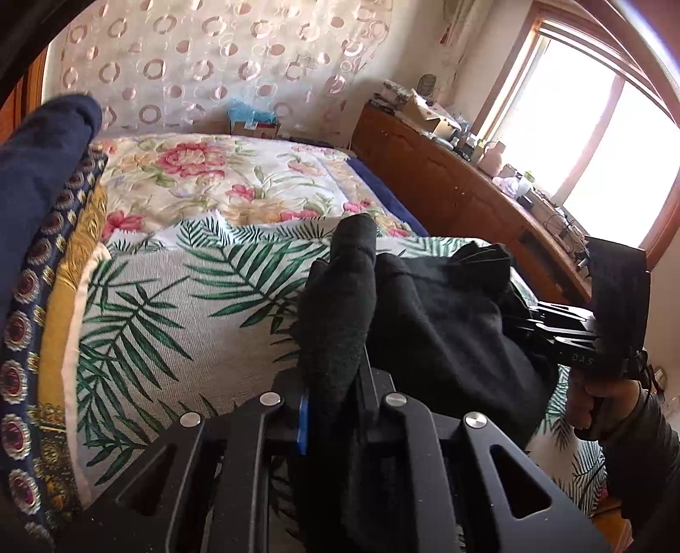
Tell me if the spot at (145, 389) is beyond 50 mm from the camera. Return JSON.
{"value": true}
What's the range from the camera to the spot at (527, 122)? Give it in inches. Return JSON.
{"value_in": 44.7}
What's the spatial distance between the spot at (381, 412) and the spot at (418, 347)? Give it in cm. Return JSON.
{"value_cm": 7.1}
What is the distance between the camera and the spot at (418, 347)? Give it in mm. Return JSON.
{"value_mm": 137}
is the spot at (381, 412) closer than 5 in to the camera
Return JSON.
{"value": true}
